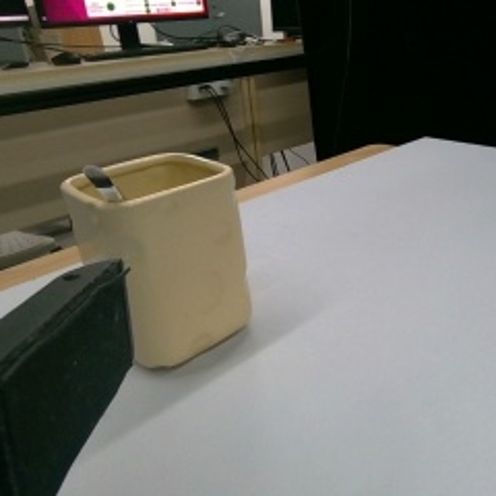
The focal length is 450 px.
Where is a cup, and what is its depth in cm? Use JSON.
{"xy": [162, 257], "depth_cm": 23.8}
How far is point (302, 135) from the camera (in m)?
2.030
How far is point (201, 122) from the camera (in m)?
1.651
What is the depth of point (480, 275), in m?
0.343
